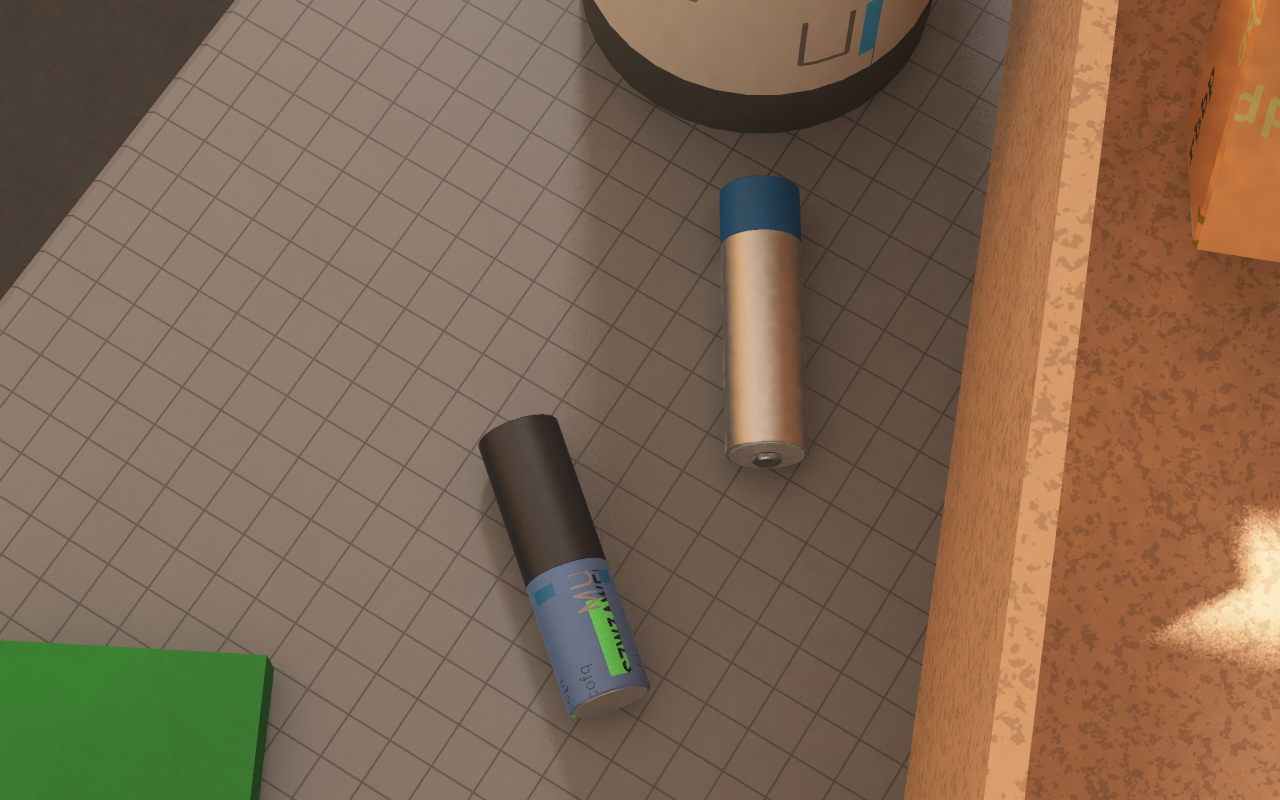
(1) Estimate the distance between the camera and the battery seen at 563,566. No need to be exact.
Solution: 40 cm
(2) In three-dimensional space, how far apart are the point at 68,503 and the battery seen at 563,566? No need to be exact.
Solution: 9 cm
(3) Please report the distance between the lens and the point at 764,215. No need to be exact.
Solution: 42 cm
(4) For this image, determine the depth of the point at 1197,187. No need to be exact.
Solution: 41 cm
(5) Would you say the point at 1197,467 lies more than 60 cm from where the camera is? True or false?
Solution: False
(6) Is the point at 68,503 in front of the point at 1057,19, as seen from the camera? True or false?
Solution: False
